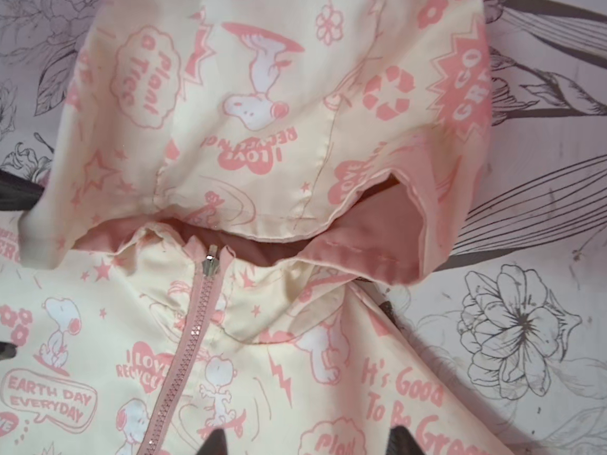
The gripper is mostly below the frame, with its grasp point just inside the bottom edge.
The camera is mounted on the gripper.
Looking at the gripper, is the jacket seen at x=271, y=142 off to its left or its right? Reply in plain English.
From what I can see, left.
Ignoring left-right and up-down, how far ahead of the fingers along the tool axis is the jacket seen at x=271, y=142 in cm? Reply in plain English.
About 14.8 cm, forward only.
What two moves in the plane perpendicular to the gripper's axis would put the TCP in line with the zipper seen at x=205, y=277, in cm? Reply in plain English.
In the gripper frame, pointing the fingers straight at the zipper seen at x=205, y=277 calls for a shift of 6.7 cm to the left and 2.9 cm down.
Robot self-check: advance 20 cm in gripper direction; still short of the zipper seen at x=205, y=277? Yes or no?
No
